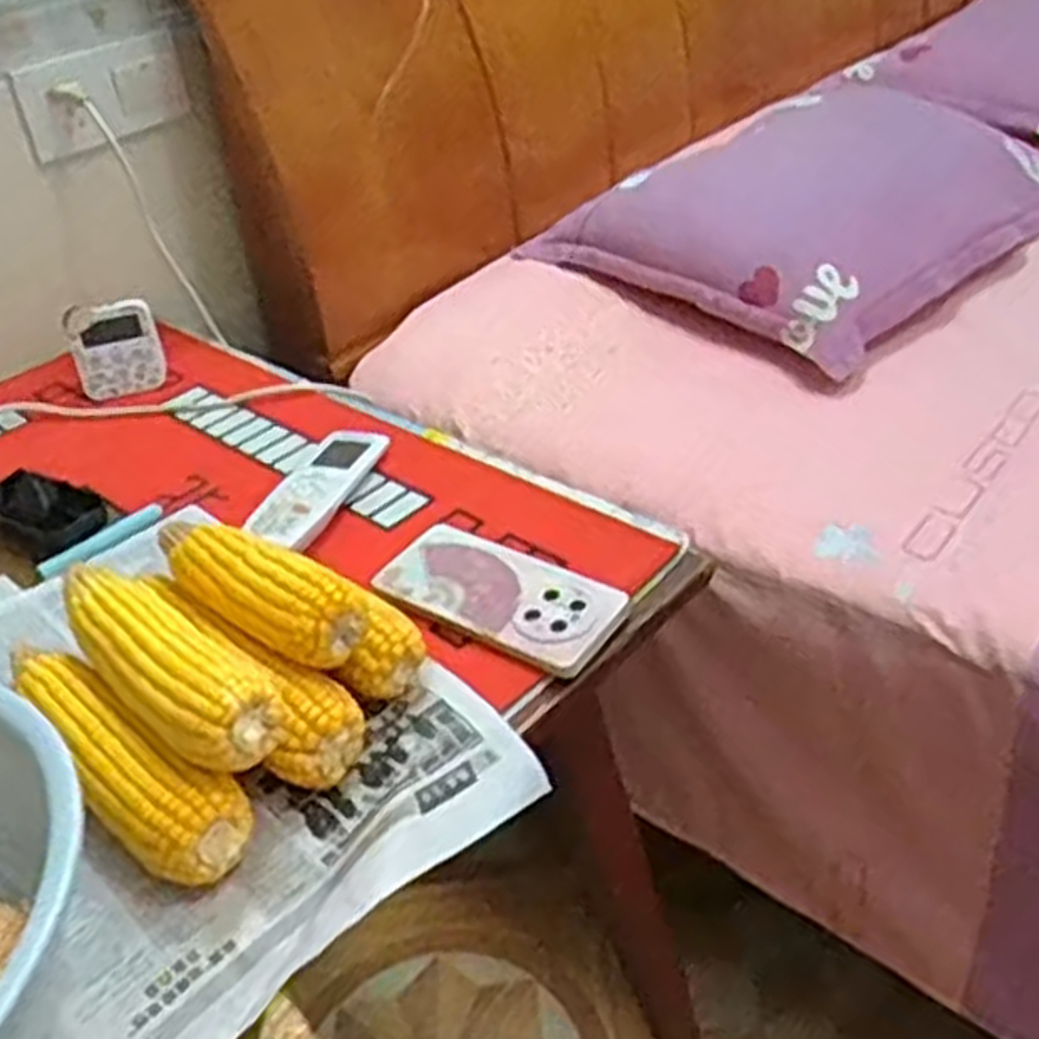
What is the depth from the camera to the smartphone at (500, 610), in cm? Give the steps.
Opposite edges: (405, 548), (607, 642)
True span across the view ≈ 14.2 cm
Span in pixels = sqrt((607 - 405)^2 + (642 - 548)^2) = 223 px
Focal length ≈ 1100 px
Depth = focal length * true span / span in pixels = 1100 * 14.2 / 223 = 70.0 cm
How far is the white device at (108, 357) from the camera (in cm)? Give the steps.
Opposite edges: (105, 304), (127, 396)
True span across the view ≈ 8.6 cm
Span in pixels = sqrt((127 - 105)^2 + (396 - 304)^2) = 95 px
Depth = focal length * true span / span in pixels = 1100 * 8.6 / 95 = 99.6 cm
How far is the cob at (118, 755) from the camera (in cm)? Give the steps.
Opposite edges: (15, 651), (233, 869)
True span across the view ≈ 16.6 cm
Span in pixels = sqrt((233 - 15)^2 + (869 - 651)^2) = 308 px
Depth = focal length * true span / span in pixels = 1100 * 16.6 / 308 = 59.3 cm
